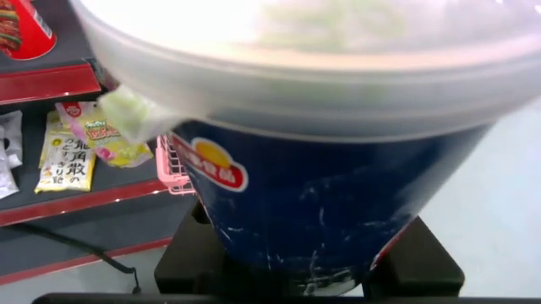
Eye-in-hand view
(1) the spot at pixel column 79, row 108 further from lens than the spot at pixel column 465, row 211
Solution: no
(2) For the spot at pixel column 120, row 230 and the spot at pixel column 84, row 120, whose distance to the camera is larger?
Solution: the spot at pixel column 120, row 230
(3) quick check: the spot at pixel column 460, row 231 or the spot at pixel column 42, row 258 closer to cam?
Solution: the spot at pixel column 42, row 258
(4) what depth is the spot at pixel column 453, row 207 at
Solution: about 1.394 meters
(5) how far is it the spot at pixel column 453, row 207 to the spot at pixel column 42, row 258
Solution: about 1.808 meters
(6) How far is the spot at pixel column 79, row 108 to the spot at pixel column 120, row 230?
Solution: about 0.613 meters
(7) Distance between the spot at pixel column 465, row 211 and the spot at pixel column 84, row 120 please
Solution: about 1.641 meters
